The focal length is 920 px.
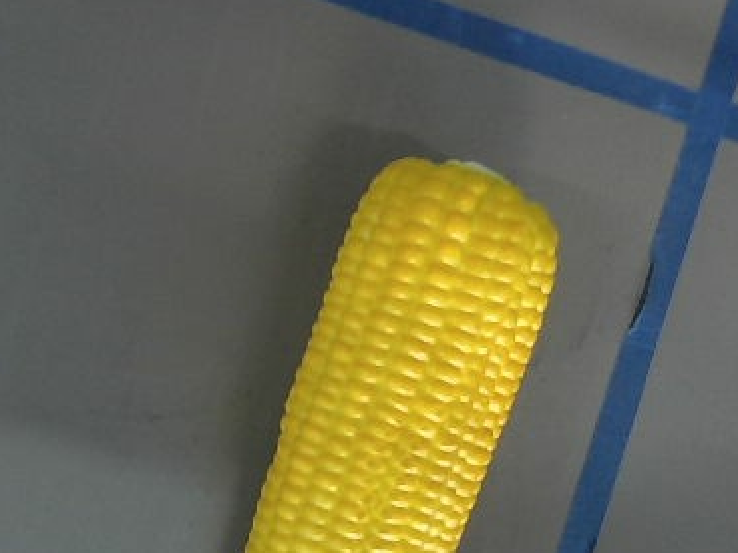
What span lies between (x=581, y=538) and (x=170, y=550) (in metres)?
0.111

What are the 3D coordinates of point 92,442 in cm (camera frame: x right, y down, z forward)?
(-7.2, 4.3, 23.4)

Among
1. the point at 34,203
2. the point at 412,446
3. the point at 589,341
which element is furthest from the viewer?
the point at 589,341

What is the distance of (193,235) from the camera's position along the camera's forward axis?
238 mm

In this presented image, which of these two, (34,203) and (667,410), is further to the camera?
(667,410)

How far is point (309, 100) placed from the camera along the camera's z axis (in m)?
0.242

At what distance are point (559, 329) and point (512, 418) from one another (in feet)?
0.090

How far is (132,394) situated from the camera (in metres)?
0.236

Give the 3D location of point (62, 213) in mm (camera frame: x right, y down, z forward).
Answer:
(-79, -16, 233)

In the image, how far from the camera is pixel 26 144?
0.761ft

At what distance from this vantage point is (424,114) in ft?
0.807

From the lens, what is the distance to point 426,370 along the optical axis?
0.201 metres

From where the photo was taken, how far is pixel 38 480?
0.761 feet

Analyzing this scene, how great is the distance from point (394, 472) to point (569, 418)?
0.231ft

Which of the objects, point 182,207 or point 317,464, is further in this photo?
point 182,207

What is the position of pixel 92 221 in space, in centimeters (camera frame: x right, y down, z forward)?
(-7.1, -1.4, 23.4)

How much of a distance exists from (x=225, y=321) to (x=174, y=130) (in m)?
0.051

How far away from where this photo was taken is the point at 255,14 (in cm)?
24.0

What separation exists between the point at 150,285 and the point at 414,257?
0.075m

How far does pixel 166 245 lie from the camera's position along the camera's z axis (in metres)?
0.237

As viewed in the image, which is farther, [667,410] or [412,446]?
[667,410]

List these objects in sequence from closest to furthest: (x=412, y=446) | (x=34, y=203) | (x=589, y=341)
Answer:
1. (x=412, y=446)
2. (x=34, y=203)
3. (x=589, y=341)

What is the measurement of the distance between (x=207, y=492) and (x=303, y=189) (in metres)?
0.083
